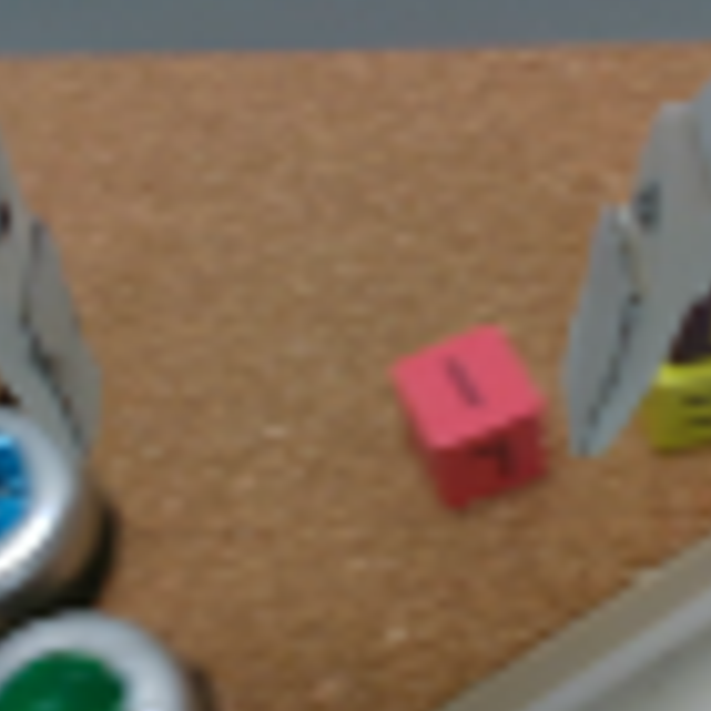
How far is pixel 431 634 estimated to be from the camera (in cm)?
30.1

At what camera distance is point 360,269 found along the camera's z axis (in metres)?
0.386

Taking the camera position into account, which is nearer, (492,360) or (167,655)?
(167,655)

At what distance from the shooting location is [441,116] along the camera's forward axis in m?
0.426

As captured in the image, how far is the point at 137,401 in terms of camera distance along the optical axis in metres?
0.367

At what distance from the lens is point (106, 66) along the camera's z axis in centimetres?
47.9

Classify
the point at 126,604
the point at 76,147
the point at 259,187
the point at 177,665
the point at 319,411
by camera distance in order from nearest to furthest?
the point at 177,665 < the point at 126,604 < the point at 319,411 < the point at 259,187 < the point at 76,147

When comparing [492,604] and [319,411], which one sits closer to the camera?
[492,604]

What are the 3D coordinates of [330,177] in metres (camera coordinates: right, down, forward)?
(-0.010, -0.069, 0.416)

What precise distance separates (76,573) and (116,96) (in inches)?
9.30

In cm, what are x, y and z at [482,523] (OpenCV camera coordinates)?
(3.8, 5.0, 31.9)

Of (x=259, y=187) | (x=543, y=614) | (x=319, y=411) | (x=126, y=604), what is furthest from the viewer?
(x=259, y=187)

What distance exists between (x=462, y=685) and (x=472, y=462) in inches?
2.44

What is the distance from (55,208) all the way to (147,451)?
0.427ft

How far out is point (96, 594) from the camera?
1.068 ft

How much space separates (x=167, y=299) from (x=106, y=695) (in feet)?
0.530

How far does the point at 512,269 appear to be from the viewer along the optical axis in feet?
1.229

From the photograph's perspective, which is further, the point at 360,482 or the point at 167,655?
the point at 360,482

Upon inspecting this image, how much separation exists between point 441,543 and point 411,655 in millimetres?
35

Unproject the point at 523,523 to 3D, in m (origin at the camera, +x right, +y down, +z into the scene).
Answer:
(0.050, 0.050, 0.317)

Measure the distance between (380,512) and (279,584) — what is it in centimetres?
3.8

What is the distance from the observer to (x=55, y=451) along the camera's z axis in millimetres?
314

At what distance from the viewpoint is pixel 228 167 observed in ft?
1.407
